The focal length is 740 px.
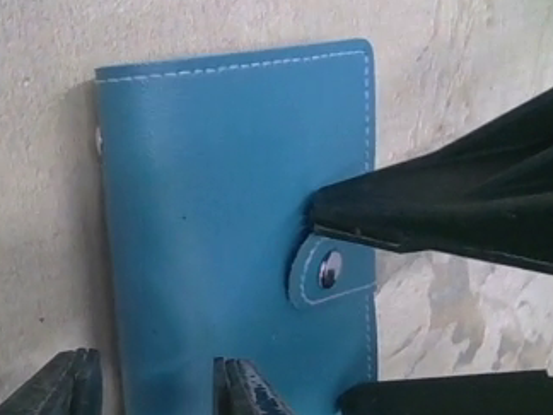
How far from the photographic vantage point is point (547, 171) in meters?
0.153

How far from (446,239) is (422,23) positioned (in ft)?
0.382

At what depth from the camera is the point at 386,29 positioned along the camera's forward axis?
231 mm

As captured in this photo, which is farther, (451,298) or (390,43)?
(451,298)

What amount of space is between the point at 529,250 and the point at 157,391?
83 mm

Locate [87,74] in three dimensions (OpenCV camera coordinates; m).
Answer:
(-0.043, -0.030, 0.163)

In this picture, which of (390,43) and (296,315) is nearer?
(296,315)

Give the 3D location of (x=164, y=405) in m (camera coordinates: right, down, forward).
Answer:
(-0.026, 0.045, 0.163)

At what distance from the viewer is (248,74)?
0.163m

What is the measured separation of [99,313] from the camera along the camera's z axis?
0.565 feet

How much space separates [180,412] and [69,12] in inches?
3.63

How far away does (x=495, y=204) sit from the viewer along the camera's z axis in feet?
0.464

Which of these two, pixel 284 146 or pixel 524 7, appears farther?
pixel 524 7

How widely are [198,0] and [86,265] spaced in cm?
7.0

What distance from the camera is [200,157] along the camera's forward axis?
158 millimetres

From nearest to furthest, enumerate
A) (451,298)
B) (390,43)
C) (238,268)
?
(238,268), (390,43), (451,298)

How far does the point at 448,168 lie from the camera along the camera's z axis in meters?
0.167

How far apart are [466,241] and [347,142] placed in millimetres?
49

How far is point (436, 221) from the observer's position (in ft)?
0.487

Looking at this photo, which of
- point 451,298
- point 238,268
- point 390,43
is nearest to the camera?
point 238,268

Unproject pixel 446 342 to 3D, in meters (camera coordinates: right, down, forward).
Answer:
(0.061, 0.050, 0.277)

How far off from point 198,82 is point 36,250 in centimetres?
5.1

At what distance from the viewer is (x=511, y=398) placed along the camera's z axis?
185 millimetres
